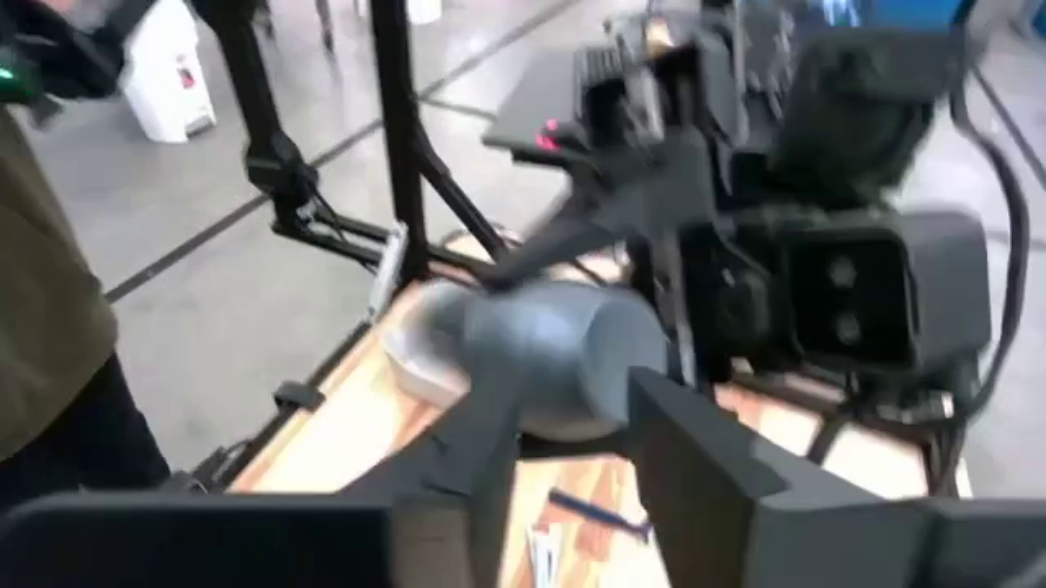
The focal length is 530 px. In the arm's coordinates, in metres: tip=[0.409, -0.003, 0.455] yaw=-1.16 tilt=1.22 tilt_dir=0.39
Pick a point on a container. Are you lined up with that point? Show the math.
Container: pixel (540, 353)
Where the gripper would land if lowered straight down: (563, 439)
Offset right in the image ≈ -0.006 m
Offset up in the image ≈ 0.017 m
Image right, in the arm's axes = (cos(yaw), sin(yaw)) = (cos(-1.16), sin(-1.16)) = (0.399, -0.917)
Image up, in the arm's axes = (-sin(yaw), cos(yaw)) = (0.917, 0.399)
Move = offset right × image right + offset up × image up = -0.006 × (0.399, -0.917) + 0.017 × (0.917, 0.399) = (0.013, 0.012) m
Target = tip + move = (0.409, -0.003) + (0.013, 0.012) = (0.422, 0.009) m
Distance to move = √(0.013² + 0.012²) = 0.018 m
Lined up (within 0.02 m)? 0.018 < 0.02, so yes
